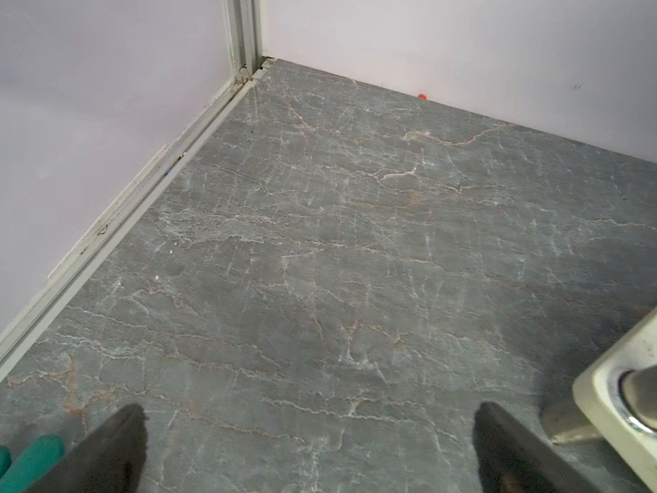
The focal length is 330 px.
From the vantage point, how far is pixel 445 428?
22.4 cm

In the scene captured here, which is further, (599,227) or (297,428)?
(599,227)

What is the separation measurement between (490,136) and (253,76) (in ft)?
0.997

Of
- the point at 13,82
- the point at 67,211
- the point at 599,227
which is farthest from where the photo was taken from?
the point at 599,227

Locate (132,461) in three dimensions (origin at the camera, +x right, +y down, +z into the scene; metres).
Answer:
(-0.053, 0.054, 0.088)

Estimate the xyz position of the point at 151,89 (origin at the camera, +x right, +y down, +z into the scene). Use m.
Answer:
(-0.184, -0.153, 0.329)

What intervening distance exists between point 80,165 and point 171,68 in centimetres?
14.1

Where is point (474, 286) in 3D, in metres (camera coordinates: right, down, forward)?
(0.116, 0.029, 0.282)

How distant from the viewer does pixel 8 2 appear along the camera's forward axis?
19.5 cm

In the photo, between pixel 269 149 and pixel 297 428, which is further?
pixel 269 149

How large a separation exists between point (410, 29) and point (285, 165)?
0.703 feet

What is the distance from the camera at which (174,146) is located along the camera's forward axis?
1.255ft

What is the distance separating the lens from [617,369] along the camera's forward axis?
0.604ft

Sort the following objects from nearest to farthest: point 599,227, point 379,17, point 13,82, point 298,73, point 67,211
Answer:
point 13,82 → point 67,211 → point 599,227 → point 379,17 → point 298,73

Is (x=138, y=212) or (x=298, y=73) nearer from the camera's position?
(x=138, y=212)

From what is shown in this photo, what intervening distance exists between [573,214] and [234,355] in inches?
12.95

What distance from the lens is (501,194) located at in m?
0.339

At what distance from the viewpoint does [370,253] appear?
28.8 cm

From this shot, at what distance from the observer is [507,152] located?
1.224 ft

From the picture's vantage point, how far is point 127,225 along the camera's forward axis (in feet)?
0.907

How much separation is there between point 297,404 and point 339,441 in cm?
3.2

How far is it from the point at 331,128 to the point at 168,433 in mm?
303

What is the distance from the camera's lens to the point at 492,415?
0.091m
